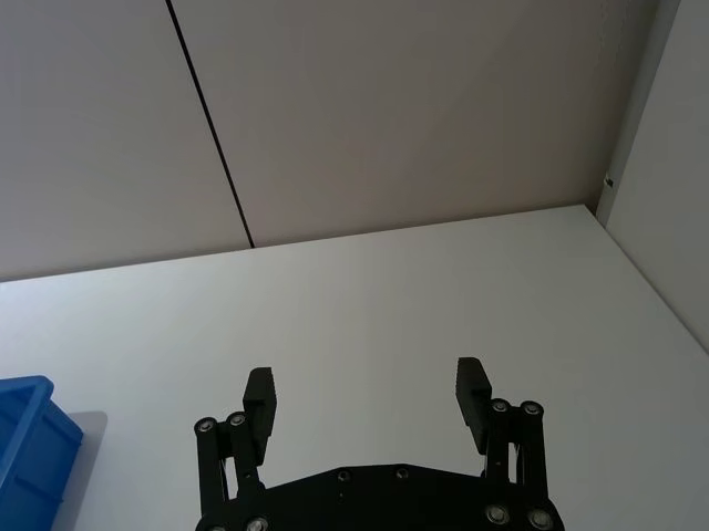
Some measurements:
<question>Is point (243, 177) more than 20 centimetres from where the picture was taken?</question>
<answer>yes</answer>
